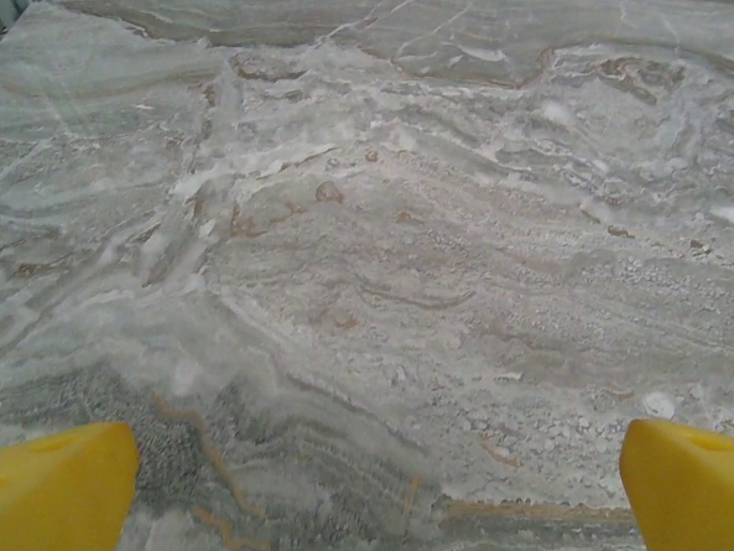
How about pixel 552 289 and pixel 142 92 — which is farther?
pixel 142 92

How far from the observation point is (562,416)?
176mm

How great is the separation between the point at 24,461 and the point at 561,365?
0.170 m

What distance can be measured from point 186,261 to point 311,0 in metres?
0.249

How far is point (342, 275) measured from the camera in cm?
21.5

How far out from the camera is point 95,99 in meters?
0.298

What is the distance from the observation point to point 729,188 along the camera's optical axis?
238 millimetres

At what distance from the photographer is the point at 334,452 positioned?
0.171 m

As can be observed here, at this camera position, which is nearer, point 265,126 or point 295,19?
point 265,126

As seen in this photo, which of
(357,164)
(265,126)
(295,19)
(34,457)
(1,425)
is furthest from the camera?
(295,19)

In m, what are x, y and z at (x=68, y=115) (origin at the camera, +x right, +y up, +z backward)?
(-0.180, 0.096, -0.290)

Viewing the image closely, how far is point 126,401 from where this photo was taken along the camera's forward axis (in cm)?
18.4

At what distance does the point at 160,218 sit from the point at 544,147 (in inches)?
7.96

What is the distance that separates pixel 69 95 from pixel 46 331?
0.574 ft

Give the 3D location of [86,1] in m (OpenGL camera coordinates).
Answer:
(-0.220, 0.214, -0.373)

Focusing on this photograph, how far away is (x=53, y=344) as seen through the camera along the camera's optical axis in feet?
0.653

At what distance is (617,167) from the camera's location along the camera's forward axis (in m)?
0.249

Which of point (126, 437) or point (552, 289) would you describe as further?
point (552, 289)

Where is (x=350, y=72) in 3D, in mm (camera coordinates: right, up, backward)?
(-10, 129, -306)

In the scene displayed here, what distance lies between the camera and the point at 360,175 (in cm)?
25.1

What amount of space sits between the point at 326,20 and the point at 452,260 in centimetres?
22.7

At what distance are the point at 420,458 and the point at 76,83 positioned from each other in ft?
1.021

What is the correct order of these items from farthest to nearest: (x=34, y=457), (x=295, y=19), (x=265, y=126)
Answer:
(x=295, y=19) > (x=265, y=126) > (x=34, y=457)
